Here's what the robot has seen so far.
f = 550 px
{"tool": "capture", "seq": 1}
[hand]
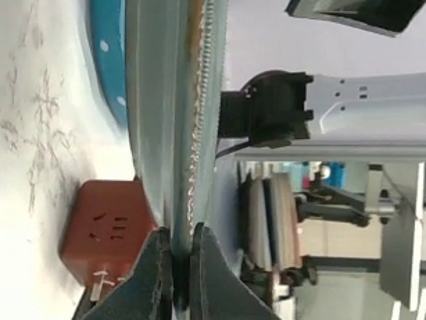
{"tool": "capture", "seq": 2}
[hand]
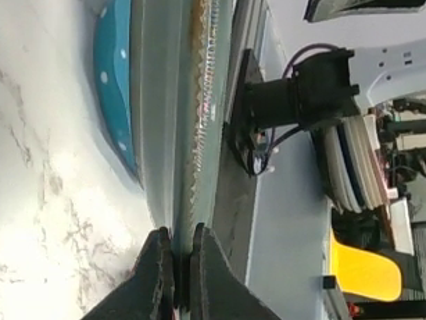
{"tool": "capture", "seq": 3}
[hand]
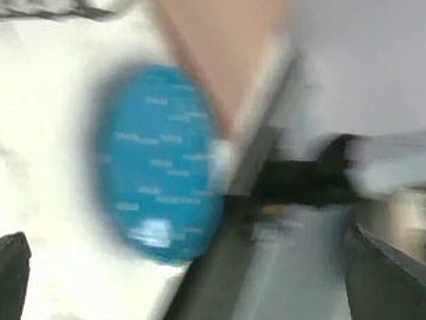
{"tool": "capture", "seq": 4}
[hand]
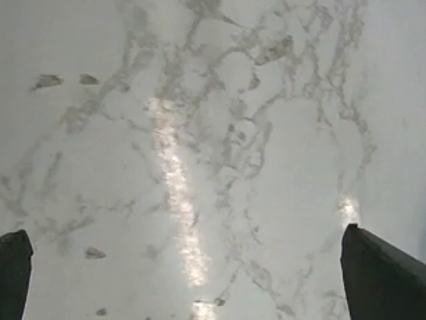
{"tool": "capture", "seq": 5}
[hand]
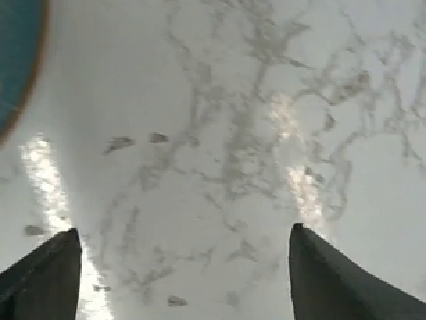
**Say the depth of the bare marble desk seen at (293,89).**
29.0 centimeters.

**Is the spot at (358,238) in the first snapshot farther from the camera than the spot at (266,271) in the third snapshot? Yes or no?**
Yes.

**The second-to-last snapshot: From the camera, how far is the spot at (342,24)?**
32.3 centimeters.

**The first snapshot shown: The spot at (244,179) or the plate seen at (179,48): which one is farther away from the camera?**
The spot at (244,179).

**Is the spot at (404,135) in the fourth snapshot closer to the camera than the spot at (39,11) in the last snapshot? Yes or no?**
No.

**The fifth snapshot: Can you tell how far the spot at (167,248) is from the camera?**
29.0 centimeters.

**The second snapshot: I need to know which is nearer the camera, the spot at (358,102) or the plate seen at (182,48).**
The plate seen at (182,48).

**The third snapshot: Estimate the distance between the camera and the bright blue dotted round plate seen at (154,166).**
53.5 centimeters.

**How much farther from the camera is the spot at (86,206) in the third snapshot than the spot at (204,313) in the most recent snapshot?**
15.9 centimeters.

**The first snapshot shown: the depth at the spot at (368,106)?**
64.5 centimeters.

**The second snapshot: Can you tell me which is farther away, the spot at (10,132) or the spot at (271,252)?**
The spot at (271,252).

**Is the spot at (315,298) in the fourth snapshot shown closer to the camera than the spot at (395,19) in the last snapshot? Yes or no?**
No.

